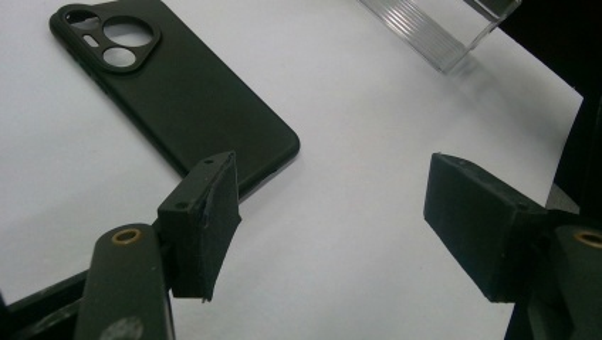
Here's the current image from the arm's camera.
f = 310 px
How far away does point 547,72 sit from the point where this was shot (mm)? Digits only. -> 448
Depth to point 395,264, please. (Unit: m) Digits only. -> 0.199
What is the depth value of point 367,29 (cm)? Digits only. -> 33.2
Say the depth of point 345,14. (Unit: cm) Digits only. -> 33.0
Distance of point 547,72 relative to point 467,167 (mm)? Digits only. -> 494
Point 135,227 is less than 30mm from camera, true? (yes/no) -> No
